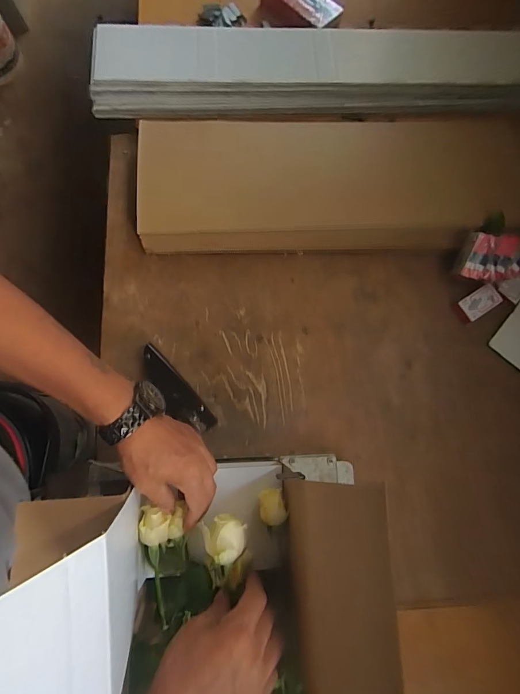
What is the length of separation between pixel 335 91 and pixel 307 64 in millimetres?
105

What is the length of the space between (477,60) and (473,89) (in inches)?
1.87

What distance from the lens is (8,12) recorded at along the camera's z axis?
137.3cm

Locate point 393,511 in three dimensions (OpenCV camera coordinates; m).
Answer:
(0.188, 0.231, 0.492)

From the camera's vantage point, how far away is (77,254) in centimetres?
138.3

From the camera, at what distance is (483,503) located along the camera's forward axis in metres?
0.520

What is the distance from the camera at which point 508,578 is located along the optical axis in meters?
0.491

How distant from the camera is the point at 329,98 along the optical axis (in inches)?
24.34

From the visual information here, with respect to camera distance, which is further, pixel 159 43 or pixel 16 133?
pixel 16 133

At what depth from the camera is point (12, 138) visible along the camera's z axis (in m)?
1.388

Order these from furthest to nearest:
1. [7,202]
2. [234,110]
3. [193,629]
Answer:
1. [7,202]
2. [234,110]
3. [193,629]

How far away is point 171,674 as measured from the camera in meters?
0.288

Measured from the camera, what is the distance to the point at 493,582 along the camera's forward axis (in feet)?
1.607

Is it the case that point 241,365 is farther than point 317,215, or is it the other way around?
point 317,215

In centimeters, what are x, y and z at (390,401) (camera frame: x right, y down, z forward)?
(20.3, 8.4, 54.1)

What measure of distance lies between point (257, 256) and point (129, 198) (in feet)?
0.782

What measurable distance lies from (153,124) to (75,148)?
1.109m

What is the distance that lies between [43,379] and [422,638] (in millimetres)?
564

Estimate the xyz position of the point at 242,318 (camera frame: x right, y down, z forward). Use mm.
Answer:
(-28, -45, 557)

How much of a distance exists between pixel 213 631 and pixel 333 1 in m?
0.982

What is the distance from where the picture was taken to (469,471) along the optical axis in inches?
20.87

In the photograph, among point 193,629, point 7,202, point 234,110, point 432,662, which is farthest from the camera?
point 7,202

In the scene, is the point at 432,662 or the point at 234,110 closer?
the point at 432,662
